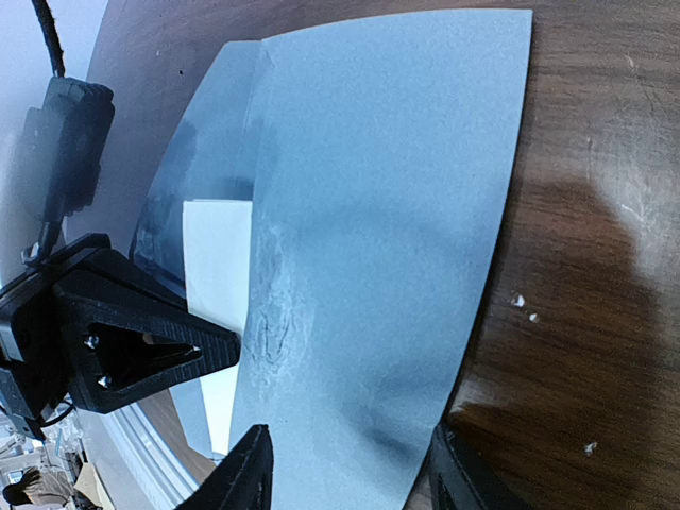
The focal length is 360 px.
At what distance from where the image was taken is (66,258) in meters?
0.135

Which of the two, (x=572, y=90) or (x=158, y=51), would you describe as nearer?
(x=572, y=90)

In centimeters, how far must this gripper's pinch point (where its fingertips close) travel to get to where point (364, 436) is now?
1.6

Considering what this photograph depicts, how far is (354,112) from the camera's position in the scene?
0.106 metres

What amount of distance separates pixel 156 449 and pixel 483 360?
278 mm

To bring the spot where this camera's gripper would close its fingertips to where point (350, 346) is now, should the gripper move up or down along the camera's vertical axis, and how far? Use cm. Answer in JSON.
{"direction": "up", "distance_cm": 2.6}

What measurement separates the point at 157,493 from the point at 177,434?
0.131 meters

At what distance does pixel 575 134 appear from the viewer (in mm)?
70

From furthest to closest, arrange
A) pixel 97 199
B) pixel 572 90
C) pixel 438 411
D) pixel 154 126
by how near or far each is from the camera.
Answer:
pixel 97 199 → pixel 154 126 → pixel 438 411 → pixel 572 90

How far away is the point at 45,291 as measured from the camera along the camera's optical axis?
10.3 cm

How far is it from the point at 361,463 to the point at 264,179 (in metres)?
0.108

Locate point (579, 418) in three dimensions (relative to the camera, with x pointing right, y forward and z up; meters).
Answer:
(0.058, 0.069, -0.041)

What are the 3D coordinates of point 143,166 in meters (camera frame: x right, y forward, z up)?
(-0.140, 0.220, 0.060)

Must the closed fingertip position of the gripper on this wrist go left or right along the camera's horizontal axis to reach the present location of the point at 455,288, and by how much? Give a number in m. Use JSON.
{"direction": "right", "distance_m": 0.026}

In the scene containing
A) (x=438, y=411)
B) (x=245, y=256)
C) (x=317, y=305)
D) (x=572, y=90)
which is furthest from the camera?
(x=245, y=256)

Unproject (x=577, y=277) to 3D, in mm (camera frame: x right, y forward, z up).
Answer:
(54, 71, -6)

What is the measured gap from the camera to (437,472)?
0.082 metres

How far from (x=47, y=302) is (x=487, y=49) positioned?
0.556 ft

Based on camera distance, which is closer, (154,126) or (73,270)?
(73,270)

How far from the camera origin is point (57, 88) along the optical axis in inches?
3.41

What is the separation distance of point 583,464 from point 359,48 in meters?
0.139

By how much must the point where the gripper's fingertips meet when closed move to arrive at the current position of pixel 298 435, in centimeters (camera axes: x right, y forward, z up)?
(-1.9, 3.2, -1.5)

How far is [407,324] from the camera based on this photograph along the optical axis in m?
0.097

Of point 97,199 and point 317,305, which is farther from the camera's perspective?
point 97,199

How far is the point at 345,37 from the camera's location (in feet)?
0.354

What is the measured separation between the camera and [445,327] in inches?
3.54

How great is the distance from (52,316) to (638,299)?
7.32 inches
